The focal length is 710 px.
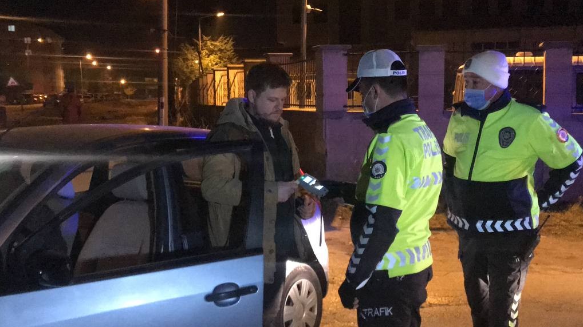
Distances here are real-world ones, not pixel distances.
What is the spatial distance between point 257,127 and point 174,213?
2.57ft

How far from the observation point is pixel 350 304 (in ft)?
10.2

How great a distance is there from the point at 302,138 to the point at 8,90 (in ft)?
186

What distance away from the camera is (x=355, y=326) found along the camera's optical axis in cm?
543

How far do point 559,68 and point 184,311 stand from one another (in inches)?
367

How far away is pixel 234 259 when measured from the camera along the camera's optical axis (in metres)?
3.31

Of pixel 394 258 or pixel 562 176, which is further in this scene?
pixel 562 176

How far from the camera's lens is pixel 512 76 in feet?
37.7

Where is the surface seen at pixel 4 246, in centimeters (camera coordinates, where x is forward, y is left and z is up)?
(276, 111, -32)

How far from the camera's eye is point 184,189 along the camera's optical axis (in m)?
3.65

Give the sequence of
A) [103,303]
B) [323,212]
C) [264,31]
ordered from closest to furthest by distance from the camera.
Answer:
[103,303]
[323,212]
[264,31]

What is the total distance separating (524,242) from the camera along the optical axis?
3.74m

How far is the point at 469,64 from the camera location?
387 centimetres

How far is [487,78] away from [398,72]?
822 millimetres

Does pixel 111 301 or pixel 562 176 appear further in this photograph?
pixel 562 176

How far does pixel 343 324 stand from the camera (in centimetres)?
546

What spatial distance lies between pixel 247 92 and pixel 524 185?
63.3 inches

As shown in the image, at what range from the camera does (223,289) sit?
320 cm

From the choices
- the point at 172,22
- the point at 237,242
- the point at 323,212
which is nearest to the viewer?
the point at 237,242

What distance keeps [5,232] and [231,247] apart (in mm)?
1053

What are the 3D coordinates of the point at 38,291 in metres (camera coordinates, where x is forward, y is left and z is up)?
(2.77, 0.99, -0.50)

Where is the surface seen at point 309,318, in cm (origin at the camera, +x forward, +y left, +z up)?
(469, -12, -103)

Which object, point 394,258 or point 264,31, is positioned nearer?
point 394,258
